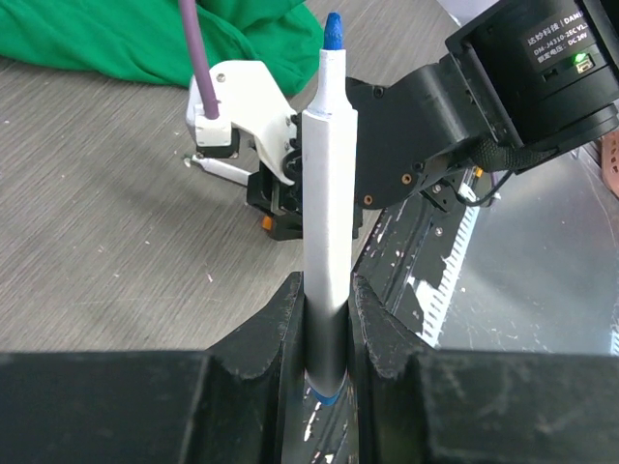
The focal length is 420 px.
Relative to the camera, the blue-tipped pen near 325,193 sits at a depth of 9.6 cm.
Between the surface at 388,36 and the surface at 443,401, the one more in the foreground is the surface at 443,401.
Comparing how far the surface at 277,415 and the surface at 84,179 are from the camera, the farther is the surface at 84,179.
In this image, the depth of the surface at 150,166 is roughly 35.8 cm.
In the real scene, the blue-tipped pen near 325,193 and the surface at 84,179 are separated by 29.5 cm, point to point.
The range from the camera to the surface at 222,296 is 35.7 cm.
